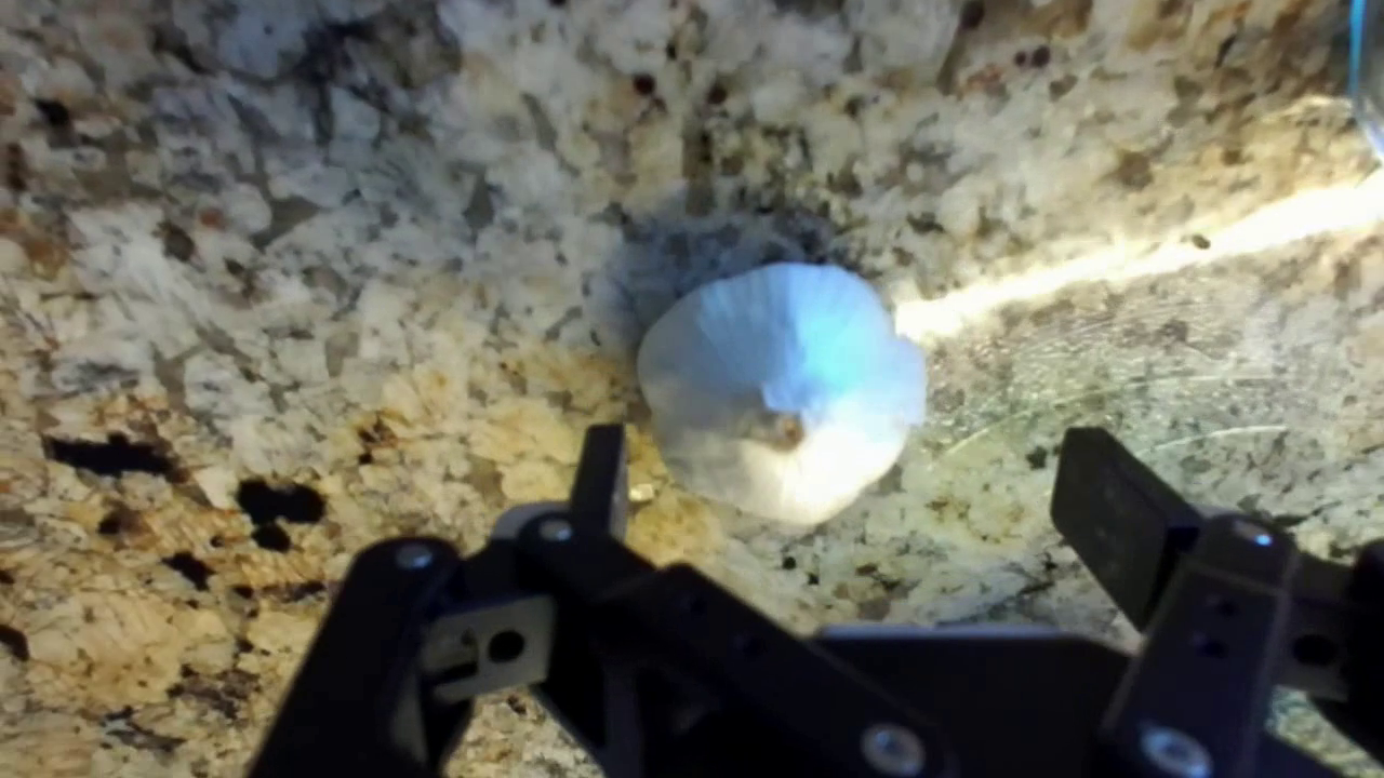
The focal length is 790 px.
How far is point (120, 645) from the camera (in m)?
0.243
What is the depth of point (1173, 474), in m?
0.222
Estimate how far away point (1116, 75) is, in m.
0.160
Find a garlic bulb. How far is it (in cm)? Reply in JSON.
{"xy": [781, 371], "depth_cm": 15.1}
